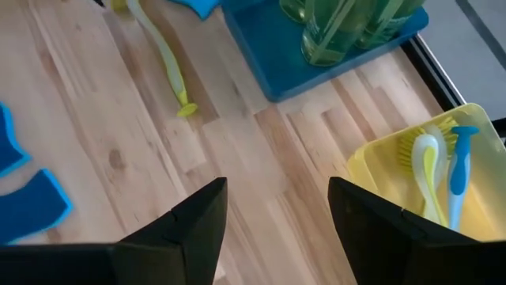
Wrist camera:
Operator: Which of the image's two halves, right or left, should you print if you want the part of the yellow bin near x=487, y=171 out of the print?
Robot: left
Operator: A crop window starts centred on the image; to bring it closer to the yellow bin near x=487, y=171, should it slide right or left?
Robot: right
